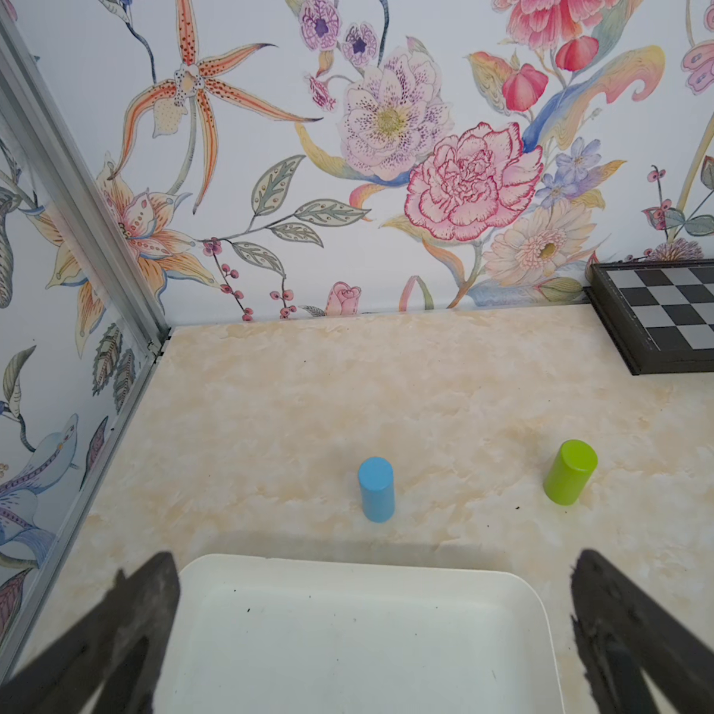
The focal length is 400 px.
Input: Which way, leftward or rightward in the camera's view, must the green cylinder seen at x=576, y=462 be slid to knock into the small blue cylinder seen at x=378, y=479?
Output: leftward
Input: If I tell a helper to swap the green cylinder seen at x=576, y=462 with the small blue cylinder seen at x=378, y=479, in which direction would they carry the small blue cylinder seen at x=378, y=479 across the image, right or left?
Output: right
